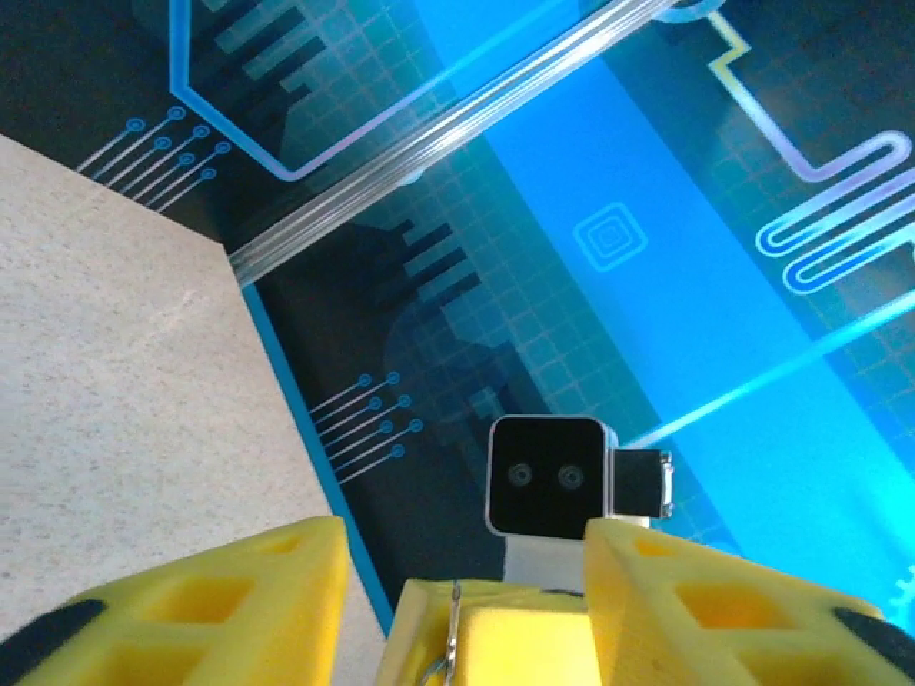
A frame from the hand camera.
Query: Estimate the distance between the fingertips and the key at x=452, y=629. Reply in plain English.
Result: Straight-line range from the fingertips to the key at x=452, y=629: 19 millimetres.
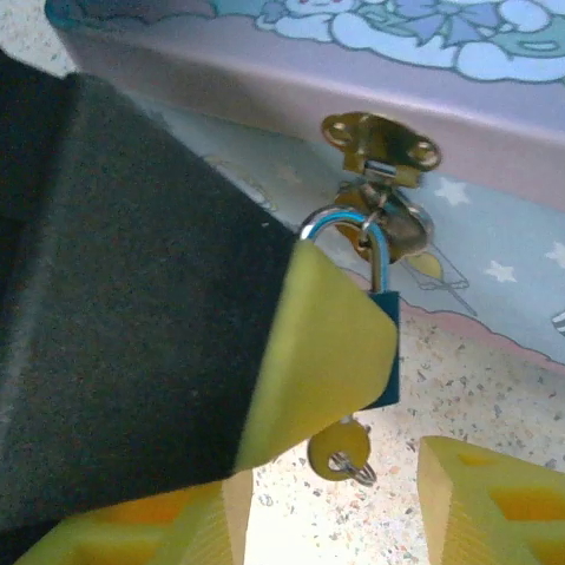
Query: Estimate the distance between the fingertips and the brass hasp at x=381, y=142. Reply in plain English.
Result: Straight-line range from the fingertips to the brass hasp at x=381, y=142: 62 millimetres.
